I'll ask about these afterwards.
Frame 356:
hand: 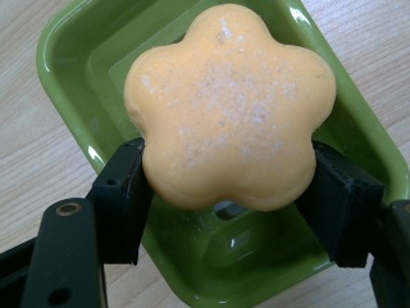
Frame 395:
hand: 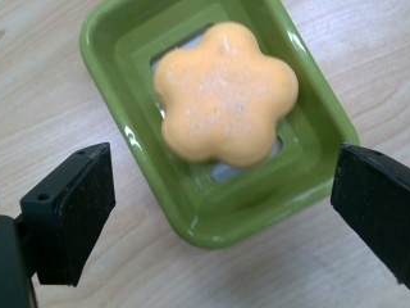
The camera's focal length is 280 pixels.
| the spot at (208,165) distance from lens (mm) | 157 |
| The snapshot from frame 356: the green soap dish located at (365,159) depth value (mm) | 89 |
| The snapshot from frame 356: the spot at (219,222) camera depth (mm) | 131 |
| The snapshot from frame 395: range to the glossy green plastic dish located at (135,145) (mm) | 129 |
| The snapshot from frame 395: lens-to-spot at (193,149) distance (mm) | 130 |
